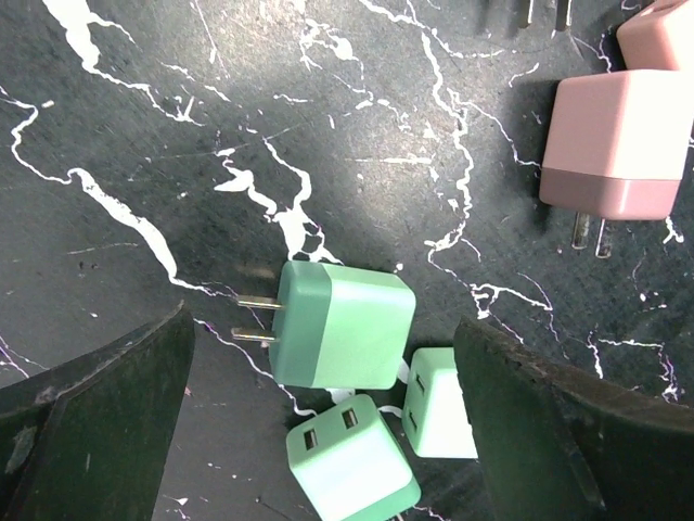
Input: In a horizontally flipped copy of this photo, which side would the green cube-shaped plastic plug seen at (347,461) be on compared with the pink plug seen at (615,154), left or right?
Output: right
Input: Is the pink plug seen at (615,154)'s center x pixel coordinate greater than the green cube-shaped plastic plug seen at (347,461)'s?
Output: yes
